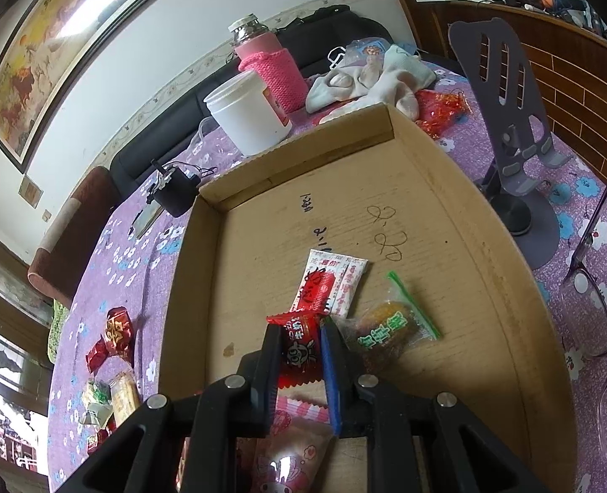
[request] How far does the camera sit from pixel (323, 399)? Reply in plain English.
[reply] Along the camera's viewing axis, pixel (323, 399) is 11.9 centimeters out.
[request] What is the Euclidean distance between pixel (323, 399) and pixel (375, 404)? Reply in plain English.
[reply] The straight-line distance between pixel (323, 399) and pixel (375, 404) is 6.6 centimeters.
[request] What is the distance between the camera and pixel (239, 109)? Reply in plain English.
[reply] The camera sees pixel (239, 109) at a depth of 28.5 centimeters.
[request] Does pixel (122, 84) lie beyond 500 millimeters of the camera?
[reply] yes
